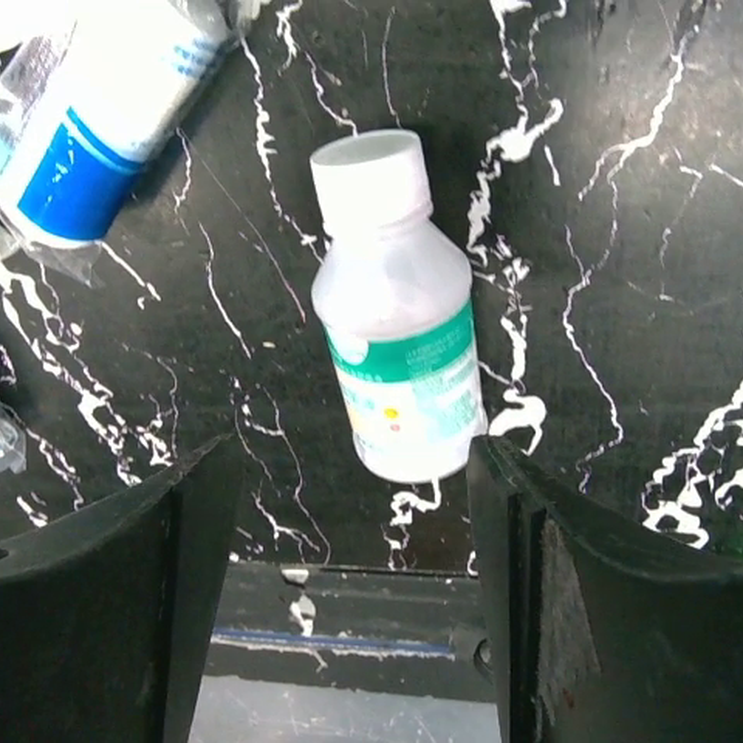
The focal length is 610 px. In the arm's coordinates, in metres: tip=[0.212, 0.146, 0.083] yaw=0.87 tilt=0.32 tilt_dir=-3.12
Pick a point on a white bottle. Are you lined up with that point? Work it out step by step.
White bottle: at (392, 282)
Where the gripper would land: (377, 382)
Error right in the image ≈ 0.003 m
Error up in the image ≈ 0.029 m
Image right, in the arm's axes = (cos(yaw), sin(yaw)) = (cos(0.87), sin(0.87)) = (0.645, 0.764)
Image up, in the arm's axes = (-sin(yaw), cos(yaw)) = (-0.764, 0.645)
Move = error right × image right + error up × image up = 0.003 × (0.645, 0.764) + 0.029 × (-0.764, 0.645) = (-0.020, 0.021) m
Target = tip + move = (0.212, 0.146) + (-0.020, 0.021) = (0.192, 0.167) m
Length of the move = √((-0.020)² + 0.021²) = 0.029 m
Lined up (within 0.02 m)? 0.029 ≥ 0.02, so no
